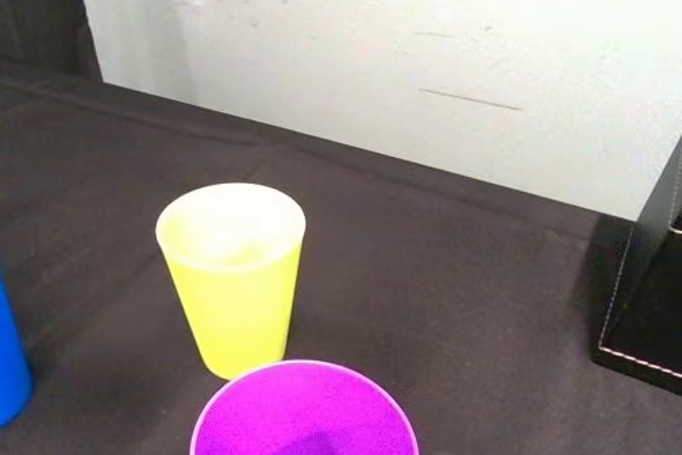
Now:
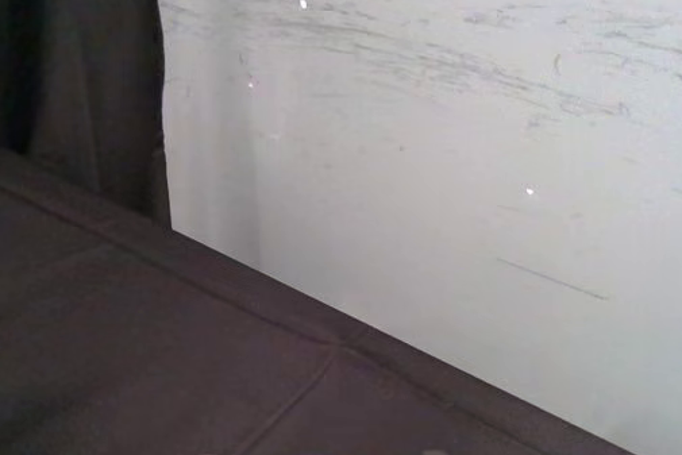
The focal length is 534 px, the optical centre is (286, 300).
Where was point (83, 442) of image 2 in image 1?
[41, 233]
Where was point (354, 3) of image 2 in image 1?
out of view
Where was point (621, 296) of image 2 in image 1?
[533, 102]
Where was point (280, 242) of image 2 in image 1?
hidden
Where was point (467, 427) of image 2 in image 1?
[386, 188]
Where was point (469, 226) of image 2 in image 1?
[391, 59]
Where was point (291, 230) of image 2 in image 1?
[227, 100]
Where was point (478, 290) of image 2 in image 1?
[408, 125]
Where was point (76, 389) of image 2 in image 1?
[29, 200]
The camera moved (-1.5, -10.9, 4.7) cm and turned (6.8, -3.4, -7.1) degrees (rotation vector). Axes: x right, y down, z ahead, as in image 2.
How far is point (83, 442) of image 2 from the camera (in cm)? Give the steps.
Match in image 1: (41, 233)
Lens distortion: small
Without the rotation = (41, 233) rotated by (-6.8, 3.4, 7.1) degrees = (87, 271)
Shift in y = 271 − 442 = -171 px
Pixels from centre = 271 − 300 = -29 px
Depth = (focal length × move down − pixels from centre × move ahead) / shift = (534 × (-10.9) − (-29) × 4.7) / (-171) = (-5820.6 − (-136.3)) / (-171) = -5684.3 / (-171) = 33.2 cm
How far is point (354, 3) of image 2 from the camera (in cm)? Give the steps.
Match in image 1: out of view, so can't triangulate
Depth by eye ≈ 59.9 cm
